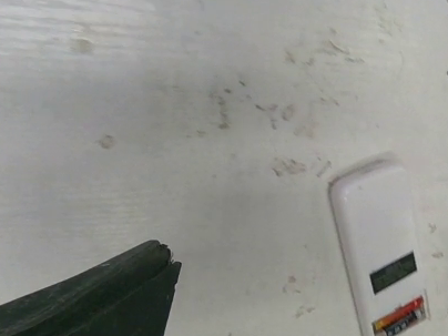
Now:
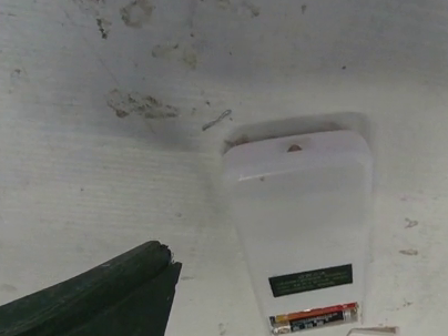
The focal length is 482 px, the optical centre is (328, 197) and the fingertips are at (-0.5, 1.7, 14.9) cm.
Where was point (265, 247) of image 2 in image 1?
[365, 246]
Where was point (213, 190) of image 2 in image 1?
[323, 222]
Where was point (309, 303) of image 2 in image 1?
[395, 299]
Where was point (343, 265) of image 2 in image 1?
[408, 254]
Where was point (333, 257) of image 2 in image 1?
[402, 249]
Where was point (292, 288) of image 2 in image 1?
[384, 283]
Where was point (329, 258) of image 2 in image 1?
[401, 250]
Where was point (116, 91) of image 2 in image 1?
[277, 159]
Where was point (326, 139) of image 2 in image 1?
[380, 165]
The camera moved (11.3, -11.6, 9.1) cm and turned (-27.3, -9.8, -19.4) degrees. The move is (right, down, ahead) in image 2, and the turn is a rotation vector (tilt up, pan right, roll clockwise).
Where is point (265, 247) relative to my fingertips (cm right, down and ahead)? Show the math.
In image 1: (365, 246)
Lens distortion: small
Corrected for the turn = (365, 246) rotated by (27.3, 9.8, 19.4) degrees = (476, 36)
Parallax in x = 476 - 265 = 211 px
Pixels from centre = 476 - 328 = 148 px
Depth = (focal length * move right - pixels from centre * move ahead) / parallax = (482 * 11.3 - 148 * 9.1) / 211 = (5446.6 - 1346.8) / 211 = 4099.8 / 211 = 19.4 cm
Right of the camera = (x - centre x) * depth / focal length = (265 - 328) * 19.4 / 482 = -2.5 cm
Down from the camera = (y - centre y) * depth / focal length = (247 - 197) * 19.4 / 482 = 2.0 cm
From the fingertips = (right, down, depth) - fingertips = (-2.5, 2.0, 19.4) - (-0.5, 1.7, 14.9) = (-2.0, 0.3, 4.5) cm
If I closed now, would that point be between the fingertips? no
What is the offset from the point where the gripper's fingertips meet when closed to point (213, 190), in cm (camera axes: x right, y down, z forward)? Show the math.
In image 1: (323, 222)
Lens distortion: small
Corrected for the turn = (323, 222) rotated by (27.3, 9.8, 19.4) degrees = (443, -6)
Parallax in x = 443 - 213 = 230 px
Pixels from centre = 443 - 328 = 115 px
Depth = (focal length * move right - pixels from centre * move ahead) / parallax = (482 * 11.3 - 115 * 9.1) / 230 = (5446.6 - 1046.5) / 230 = 4400.1 / 230 = 19.1 cm
Right of the camera = (x - centre x) * depth / focal length = (213 - 328) * 19.1 / 482 = -4.6 cm
Down from the camera = (y - centre y) * depth / focal length = (190 - 197) * 19.1 / 482 = -0.3 cm
From the fingertips = (right, down, depth) - fingertips = (-4.6, -0.3, 19.1) - (-0.5, 1.7, 14.9) = (-4.1, -2.0, 4.2) cm
If I closed now, would that point be between the fingertips? no
